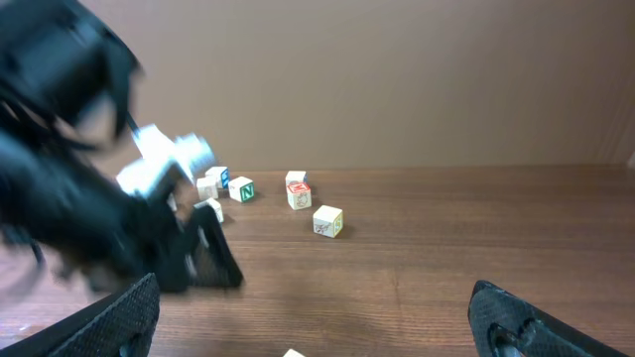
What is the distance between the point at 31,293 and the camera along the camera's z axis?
1.196 feet

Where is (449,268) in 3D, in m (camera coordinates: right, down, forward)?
(0.157, 0.104, 0.371)

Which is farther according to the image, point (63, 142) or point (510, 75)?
point (510, 75)

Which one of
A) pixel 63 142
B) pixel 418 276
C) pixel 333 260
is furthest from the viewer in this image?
pixel 333 260

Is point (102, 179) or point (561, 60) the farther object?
point (561, 60)

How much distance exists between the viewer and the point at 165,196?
0.214 meters

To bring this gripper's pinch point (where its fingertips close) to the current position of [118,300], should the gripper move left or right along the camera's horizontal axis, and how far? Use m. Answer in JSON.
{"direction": "left", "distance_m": 0.047}

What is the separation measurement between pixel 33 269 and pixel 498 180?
2.314 ft

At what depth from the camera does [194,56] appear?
55.8cm

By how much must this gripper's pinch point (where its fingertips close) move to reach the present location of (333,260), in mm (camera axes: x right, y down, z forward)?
(24, 65, 298)

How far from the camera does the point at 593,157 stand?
0.605 m

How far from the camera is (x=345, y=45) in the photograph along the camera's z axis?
0.540 metres

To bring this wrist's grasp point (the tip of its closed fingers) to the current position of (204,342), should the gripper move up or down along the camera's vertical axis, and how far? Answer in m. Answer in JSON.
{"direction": "down", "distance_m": 0.117}

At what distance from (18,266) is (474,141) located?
2.402 ft

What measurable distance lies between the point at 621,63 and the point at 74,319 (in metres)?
0.762

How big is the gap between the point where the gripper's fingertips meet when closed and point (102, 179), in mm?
174

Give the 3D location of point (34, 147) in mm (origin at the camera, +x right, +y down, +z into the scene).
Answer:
(-156, -17, 177)

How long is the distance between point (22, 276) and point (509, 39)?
0.774 m

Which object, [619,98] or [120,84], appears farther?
[619,98]

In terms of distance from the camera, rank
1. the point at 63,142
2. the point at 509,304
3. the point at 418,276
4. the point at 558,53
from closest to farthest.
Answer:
the point at 509,304 → the point at 63,142 → the point at 418,276 → the point at 558,53

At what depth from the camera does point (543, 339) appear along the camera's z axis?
65mm

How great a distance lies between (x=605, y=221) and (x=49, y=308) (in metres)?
0.697

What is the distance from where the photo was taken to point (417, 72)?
55.5cm

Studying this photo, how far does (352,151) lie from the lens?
2.050 feet

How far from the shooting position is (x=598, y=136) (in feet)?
1.926

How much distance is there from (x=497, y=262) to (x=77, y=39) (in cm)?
43.8

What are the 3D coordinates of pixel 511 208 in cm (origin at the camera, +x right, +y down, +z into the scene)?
(29.6, 4.6, 47.9)
